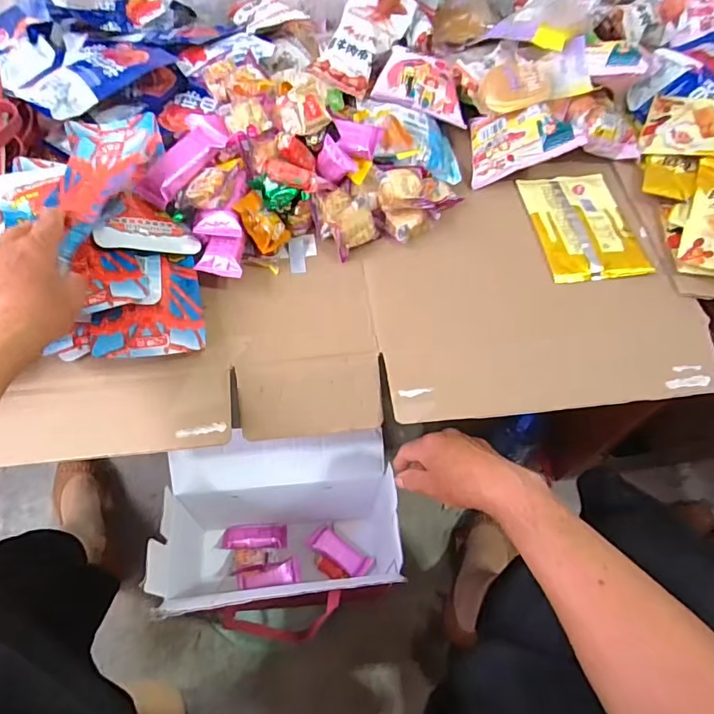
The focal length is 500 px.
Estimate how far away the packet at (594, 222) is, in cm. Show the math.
Edge pixels: (516, 181), (655, 271)
Physical size ≈ 18.1 cm
Size in pixels = √((655 - 516)² + (271 - 181)²) = 166 px
Distance = focal length · physical size / size in pixels = 500 · 18.1 / 166 = 54.5 cm
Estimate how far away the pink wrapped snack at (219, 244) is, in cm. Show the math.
Edge pixels: (219, 209), (219, 277)
Physical size ≈ 6.7 cm
Size in pixels = 277 - 209 = 68 px
Distance = focal length · physical size / size in pixels = 500 · 6.7 / 68 = 49.3 cm
